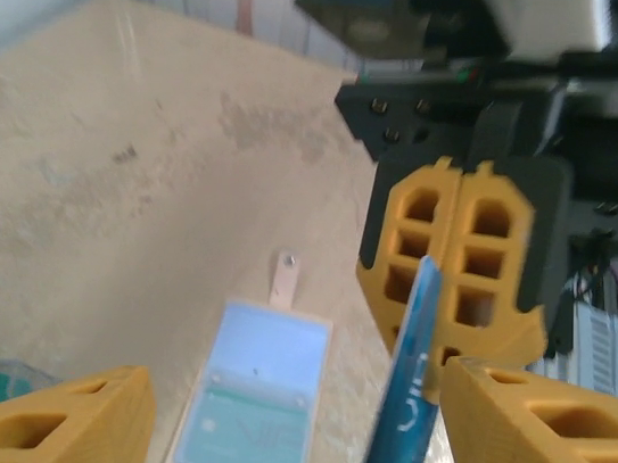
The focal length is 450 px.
[INFO] estimated depth of the card holder at <270, 346>: 39.6 cm.
[INFO] the blue card at <408, 389> depth value: 11.5 cm.
[INFO] Euclidean the teal card at <247, 441>–the blue card at <408, 389>: 27.2 cm.
